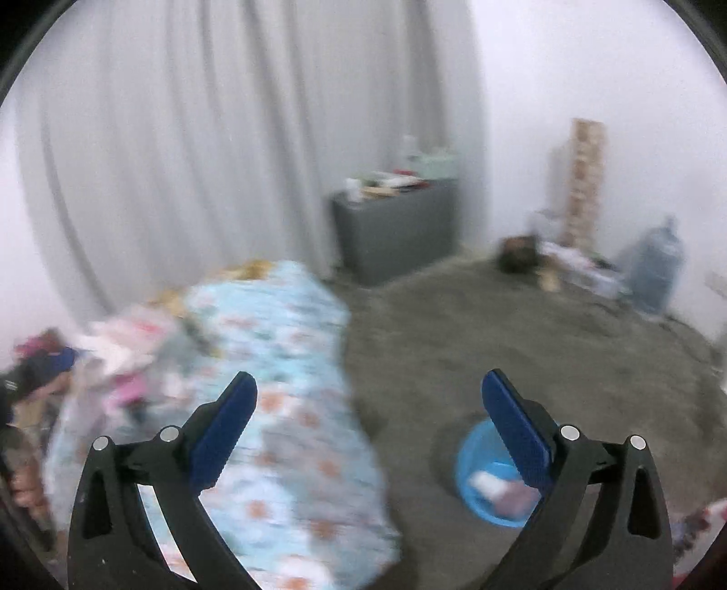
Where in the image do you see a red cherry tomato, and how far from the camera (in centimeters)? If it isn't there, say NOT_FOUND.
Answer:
NOT_FOUND
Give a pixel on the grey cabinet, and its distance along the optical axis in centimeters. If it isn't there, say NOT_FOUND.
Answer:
x=400, y=227, 126.4 cm
